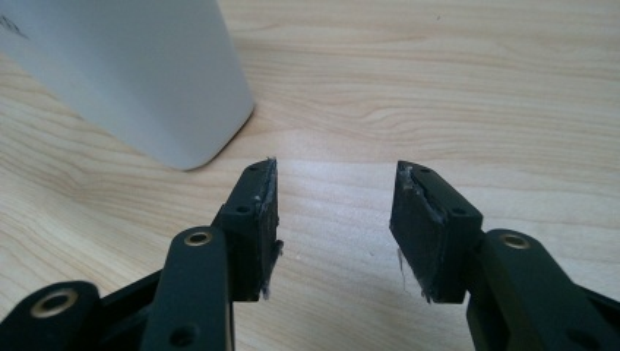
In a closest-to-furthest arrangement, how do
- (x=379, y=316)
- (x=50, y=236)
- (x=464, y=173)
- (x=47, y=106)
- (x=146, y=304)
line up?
(x=146, y=304) → (x=379, y=316) → (x=464, y=173) → (x=50, y=236) → (x=47, y=106)

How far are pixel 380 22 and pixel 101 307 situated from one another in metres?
0.237

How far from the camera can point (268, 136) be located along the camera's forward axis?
19.0 cm

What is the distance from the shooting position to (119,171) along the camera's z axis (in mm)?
196

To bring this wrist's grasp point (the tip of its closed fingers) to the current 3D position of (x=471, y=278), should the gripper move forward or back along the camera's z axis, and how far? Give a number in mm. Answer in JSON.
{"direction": "back", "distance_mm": 39}

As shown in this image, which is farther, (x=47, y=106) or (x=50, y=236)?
(x=47, y=106)

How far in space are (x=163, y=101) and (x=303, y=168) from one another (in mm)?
76

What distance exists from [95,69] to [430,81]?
0.562 ft

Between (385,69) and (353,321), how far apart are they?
15.1 centimetres

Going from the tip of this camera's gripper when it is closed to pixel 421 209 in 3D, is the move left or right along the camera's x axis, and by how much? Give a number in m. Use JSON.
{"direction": "right", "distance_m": 0.021}

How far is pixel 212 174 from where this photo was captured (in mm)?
182

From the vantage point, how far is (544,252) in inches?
2.58

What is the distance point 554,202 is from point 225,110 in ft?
0.546

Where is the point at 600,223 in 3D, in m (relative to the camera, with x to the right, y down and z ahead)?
(0.122, 0.020, 0.133)

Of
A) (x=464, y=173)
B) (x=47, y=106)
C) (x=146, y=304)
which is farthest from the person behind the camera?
(x=47, y=106)

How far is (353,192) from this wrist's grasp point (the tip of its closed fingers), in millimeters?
50

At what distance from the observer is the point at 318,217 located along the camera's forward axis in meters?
0.156

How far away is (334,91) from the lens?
0.658 feet

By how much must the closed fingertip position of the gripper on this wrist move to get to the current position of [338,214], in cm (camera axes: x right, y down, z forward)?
(0.5, 1.2, 4.3)

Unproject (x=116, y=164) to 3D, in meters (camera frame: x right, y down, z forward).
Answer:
(-0.122, -0.007, 0.199)

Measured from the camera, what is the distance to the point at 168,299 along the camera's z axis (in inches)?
2.12

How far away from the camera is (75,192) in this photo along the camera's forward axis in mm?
193

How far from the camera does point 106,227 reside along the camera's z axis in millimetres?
175

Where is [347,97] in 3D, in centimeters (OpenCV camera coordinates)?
(2.3, -4.8, 19.6)

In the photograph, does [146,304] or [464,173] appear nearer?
[146,304]

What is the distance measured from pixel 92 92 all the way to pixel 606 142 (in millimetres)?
237

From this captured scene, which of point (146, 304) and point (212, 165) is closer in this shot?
point (146, 304)
